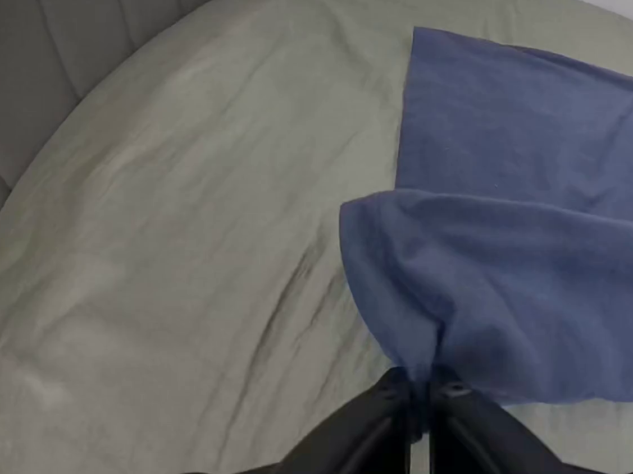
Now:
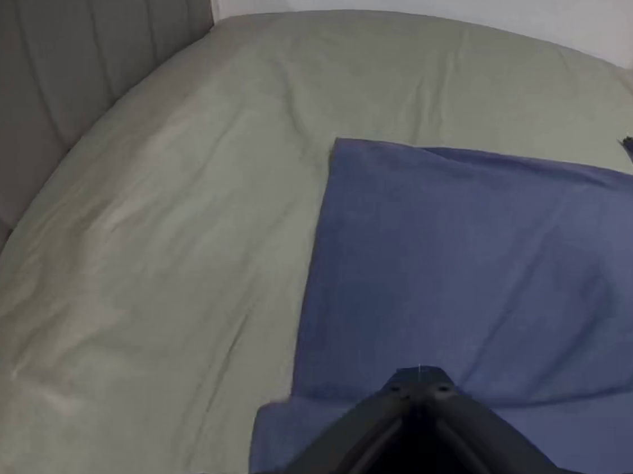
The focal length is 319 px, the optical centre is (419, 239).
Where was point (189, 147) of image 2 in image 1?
[218, 79]
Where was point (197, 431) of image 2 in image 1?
[219, 448]
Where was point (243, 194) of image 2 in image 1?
[287, 123]
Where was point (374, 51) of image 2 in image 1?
out of view
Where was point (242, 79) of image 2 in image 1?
[279, 17]
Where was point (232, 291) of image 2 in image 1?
[273, 241]
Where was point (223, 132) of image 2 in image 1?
[259, 63]
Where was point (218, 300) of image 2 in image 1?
[251, 254]
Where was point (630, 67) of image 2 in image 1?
out of view
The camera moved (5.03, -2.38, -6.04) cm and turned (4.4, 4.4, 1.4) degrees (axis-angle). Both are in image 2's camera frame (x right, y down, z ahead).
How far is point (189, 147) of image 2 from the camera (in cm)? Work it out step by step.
In image 1: (218, 79)
Lens distortion: too large to triangulate
Depth by eye ≈ 30.1 cm
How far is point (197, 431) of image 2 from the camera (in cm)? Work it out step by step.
In image 1: (219, 448)
Lens distortion: too large to triangulate
Depth by eye ≈ 14.5 cm
